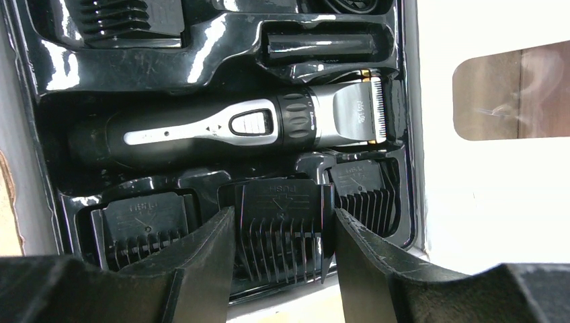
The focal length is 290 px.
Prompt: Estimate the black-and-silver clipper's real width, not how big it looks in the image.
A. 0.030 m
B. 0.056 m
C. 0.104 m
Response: A

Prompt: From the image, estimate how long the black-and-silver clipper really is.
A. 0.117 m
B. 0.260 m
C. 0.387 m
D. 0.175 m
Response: D

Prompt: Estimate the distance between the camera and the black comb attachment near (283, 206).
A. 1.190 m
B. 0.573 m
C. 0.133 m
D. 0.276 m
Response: C

